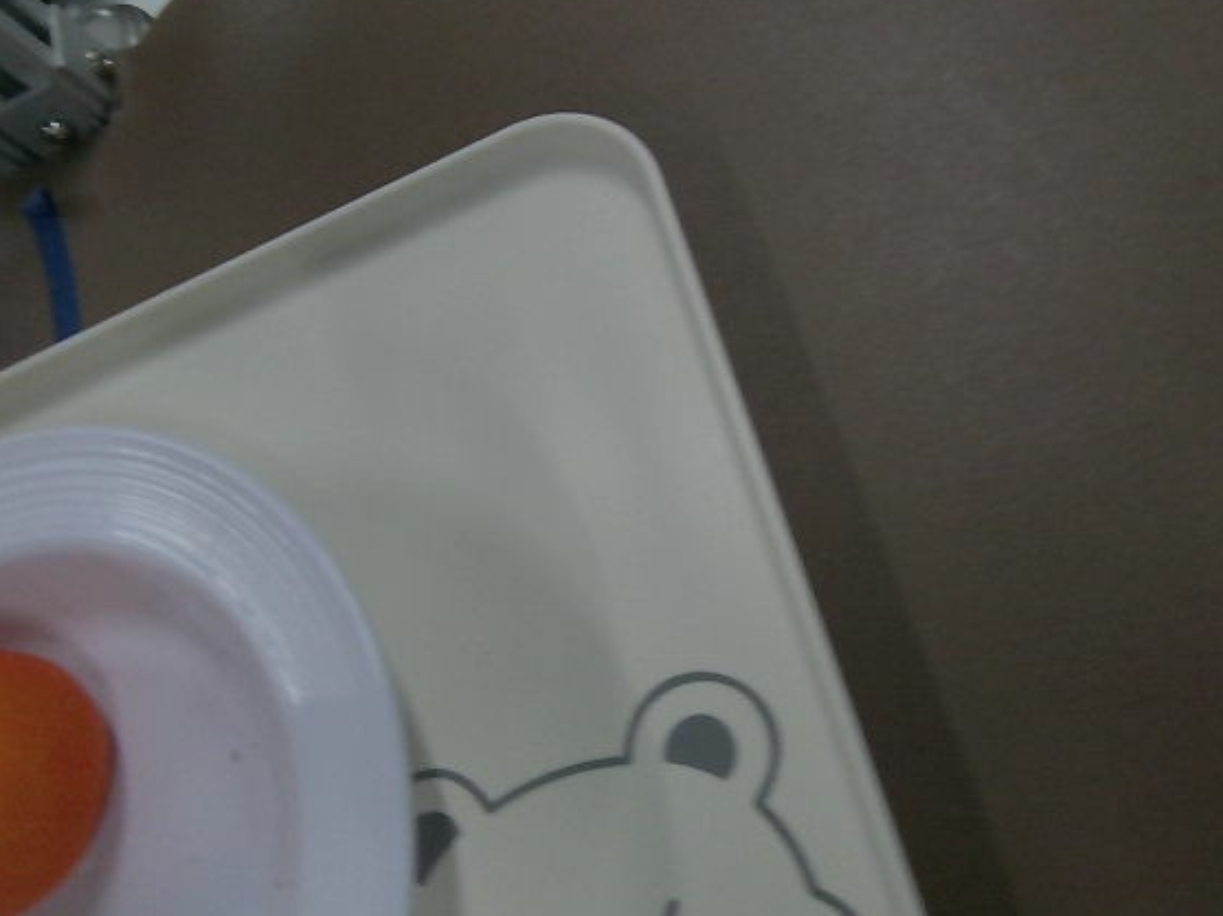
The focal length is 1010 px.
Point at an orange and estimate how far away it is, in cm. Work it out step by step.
Position in the image: (16, 807)
Edge pixels: (39, 660), (39, 901)
Apparent size = 901 - 660 = 241 px
Physical size ≈ 6.1 cm
Distance = focal length · physical size / apparent size = 1010 · 6.1 / 241 = 25.6 cm
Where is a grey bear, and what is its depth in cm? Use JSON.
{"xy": [666, 873], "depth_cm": 22.7}
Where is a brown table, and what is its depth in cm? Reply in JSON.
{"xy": [1061, 392], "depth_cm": 22.9}
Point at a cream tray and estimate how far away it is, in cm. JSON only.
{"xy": [510, 392], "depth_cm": 27.2}
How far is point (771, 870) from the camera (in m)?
0.221
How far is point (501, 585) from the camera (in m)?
0.257
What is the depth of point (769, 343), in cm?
25.3
